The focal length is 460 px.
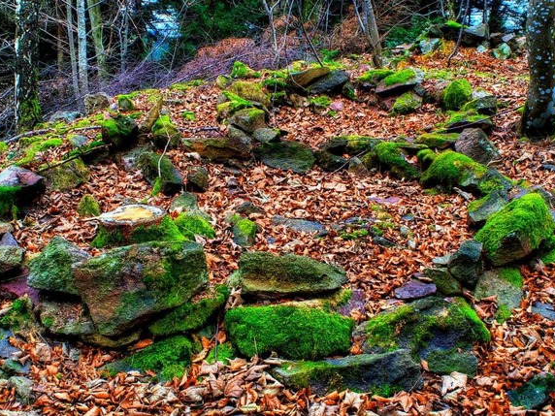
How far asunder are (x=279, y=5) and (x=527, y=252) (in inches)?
668

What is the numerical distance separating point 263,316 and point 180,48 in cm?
1811

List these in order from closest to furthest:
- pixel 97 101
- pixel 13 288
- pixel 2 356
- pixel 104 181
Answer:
pixel 2 356 → pixel 13 288 → pixel 104 181 → pixel 97 101

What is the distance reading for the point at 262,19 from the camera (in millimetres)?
20723

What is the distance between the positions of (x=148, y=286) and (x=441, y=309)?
2.69m

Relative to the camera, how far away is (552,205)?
6.07 meters

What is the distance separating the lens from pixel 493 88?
1101cm

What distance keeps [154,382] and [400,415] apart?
6.28ft

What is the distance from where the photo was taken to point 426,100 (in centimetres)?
1091

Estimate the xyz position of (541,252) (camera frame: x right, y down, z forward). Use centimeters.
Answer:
(302, 51, 531)

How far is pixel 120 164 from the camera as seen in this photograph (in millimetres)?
7524

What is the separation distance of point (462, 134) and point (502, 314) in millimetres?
4476

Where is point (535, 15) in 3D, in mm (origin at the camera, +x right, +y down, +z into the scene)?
(4203, -3153, 7596)

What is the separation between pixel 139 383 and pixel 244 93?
7818mm

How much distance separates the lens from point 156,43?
19.8 meters

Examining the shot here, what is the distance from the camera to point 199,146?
7798 millimetres

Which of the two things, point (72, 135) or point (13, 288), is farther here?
point (72, 135)

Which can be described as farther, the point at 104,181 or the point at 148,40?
the point at 148,40

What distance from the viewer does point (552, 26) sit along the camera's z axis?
25.1ft

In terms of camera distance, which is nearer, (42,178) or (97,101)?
(42,178)

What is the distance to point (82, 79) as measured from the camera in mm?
15578

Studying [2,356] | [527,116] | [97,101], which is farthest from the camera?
[97,101]

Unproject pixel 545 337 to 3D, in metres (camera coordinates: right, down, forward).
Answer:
(2.42, 1.17, 4.21)
